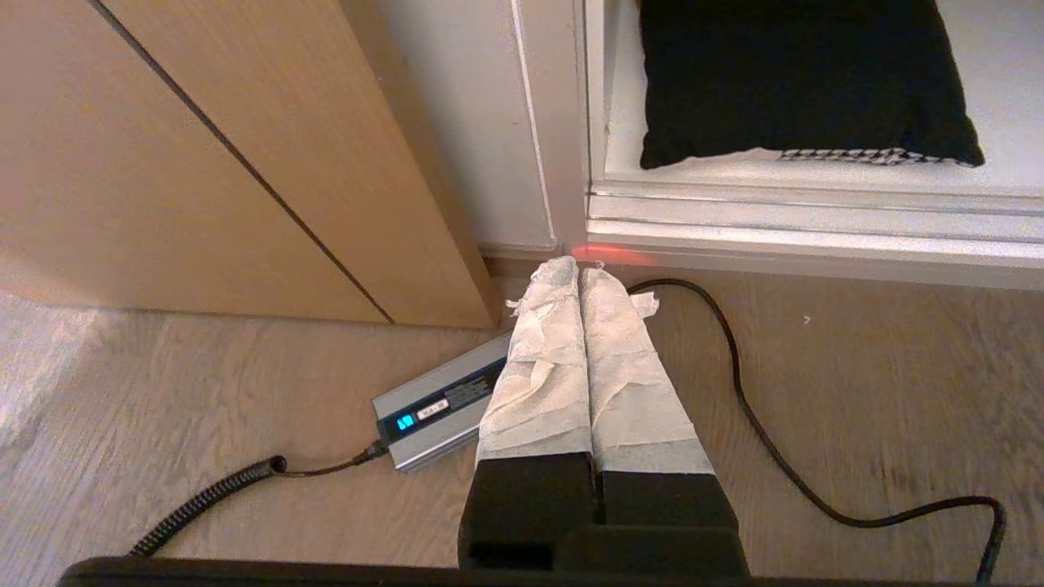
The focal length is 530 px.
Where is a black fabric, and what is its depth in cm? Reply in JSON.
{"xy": [806, 78], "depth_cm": 71.1}
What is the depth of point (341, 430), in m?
0.76
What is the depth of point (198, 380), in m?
0.83
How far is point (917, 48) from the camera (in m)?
0.72
